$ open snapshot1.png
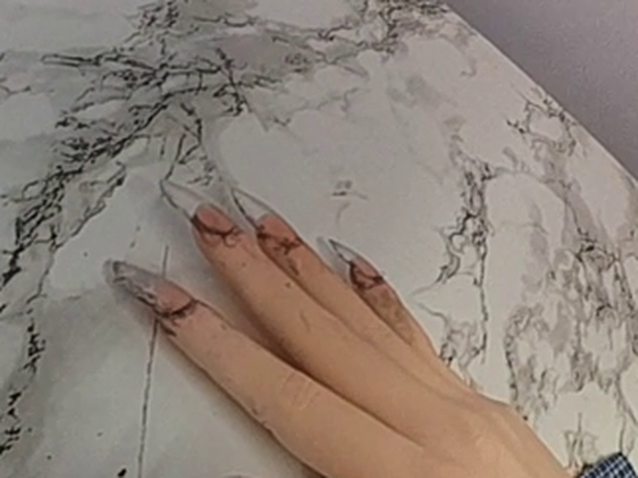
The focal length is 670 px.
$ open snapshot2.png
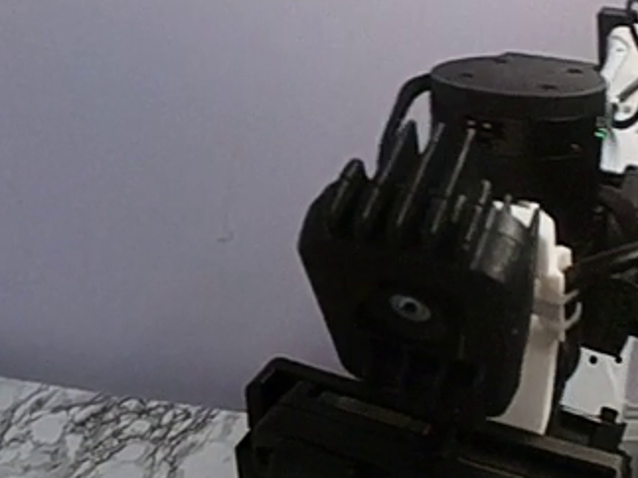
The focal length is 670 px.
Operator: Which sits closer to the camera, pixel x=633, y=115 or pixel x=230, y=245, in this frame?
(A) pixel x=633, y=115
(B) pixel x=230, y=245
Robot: A
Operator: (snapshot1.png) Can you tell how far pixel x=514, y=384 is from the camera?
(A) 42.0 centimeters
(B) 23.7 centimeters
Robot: B
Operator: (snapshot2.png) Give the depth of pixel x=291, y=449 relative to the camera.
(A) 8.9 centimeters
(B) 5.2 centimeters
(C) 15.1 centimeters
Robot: C
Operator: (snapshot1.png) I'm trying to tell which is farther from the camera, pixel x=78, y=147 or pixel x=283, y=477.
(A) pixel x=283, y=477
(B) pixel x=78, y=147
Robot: B
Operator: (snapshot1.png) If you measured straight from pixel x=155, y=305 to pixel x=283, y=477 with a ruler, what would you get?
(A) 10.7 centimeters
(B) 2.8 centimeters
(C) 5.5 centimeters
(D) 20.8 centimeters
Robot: C
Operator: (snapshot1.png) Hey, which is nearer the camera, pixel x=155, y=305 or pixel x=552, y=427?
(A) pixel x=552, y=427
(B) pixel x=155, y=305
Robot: B
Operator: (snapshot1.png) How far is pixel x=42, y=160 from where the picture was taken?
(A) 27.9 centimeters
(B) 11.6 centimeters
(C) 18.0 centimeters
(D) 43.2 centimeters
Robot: C
